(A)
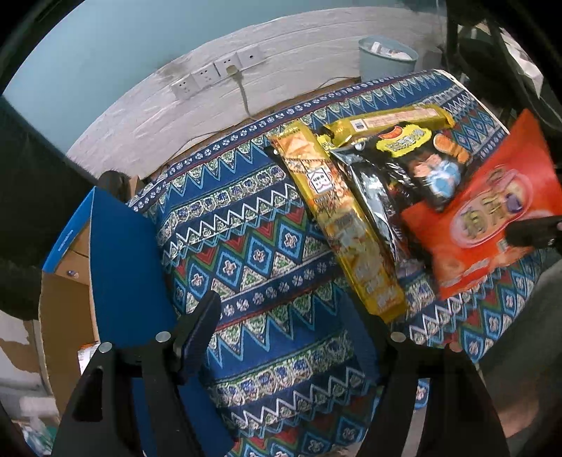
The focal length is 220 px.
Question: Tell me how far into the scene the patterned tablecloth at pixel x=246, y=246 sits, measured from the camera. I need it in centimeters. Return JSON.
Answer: {"answer_cm": 22.8}

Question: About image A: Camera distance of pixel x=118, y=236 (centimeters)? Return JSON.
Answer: {"answer_cm": 18.3}

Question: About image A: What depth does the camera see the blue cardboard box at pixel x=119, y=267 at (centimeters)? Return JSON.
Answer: {"answer_cm": 16.5}

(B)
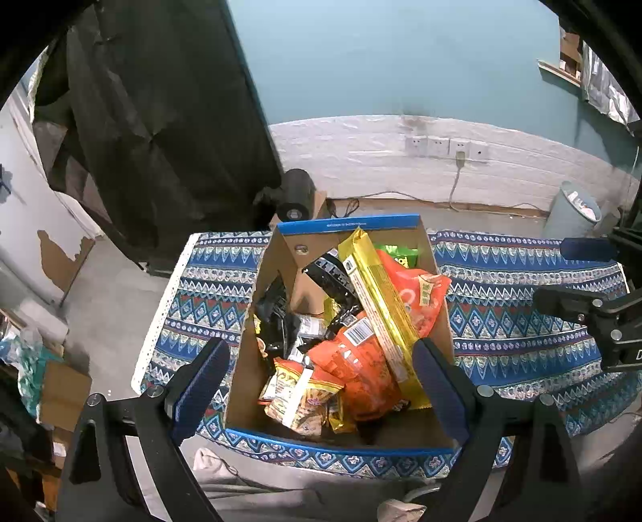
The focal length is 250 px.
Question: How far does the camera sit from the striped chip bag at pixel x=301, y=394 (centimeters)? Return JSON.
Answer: {"answer_cm": 22.9}

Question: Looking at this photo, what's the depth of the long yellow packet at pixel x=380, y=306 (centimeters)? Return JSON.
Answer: {"answer_cm": 25.6}

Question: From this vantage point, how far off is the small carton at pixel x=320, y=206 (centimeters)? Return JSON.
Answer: {"answer_cm": 95.4}

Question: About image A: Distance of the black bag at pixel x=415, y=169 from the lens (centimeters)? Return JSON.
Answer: {"answer_cm": 14.5}

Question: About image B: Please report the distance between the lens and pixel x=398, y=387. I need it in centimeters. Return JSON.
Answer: {"answer_cm": 23.8}

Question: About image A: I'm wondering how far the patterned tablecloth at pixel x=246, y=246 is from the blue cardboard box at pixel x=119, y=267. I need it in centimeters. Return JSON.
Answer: {"answer_cm": 13.6}

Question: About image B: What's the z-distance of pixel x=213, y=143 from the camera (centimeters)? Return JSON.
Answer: {"answer_cm": 54.8}

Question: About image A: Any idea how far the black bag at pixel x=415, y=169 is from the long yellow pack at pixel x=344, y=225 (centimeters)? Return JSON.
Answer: {"answer_cm": 8.0}

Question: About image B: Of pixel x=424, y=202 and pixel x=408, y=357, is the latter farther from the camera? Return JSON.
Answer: {"answer": false}

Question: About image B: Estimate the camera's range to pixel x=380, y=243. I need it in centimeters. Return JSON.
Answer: {"answer_cm": 38.3}

